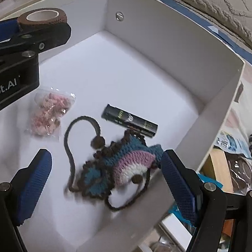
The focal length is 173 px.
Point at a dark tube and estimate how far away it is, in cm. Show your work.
Location: (129, 120)
Edges: (103, 110), (156, 133)
Span in the image = √((156 - 103)² + (133 - 110)²) = 58 px
Real span ≈ 7.9 cm
Depth = focal length · real span / span in the image = 173 · 7.9 / 58 = 23.6 cm
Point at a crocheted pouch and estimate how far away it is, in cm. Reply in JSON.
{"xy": [122, 166], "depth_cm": 17.6}
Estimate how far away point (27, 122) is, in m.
0.23
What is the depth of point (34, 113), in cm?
22.9
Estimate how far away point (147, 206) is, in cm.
12.4
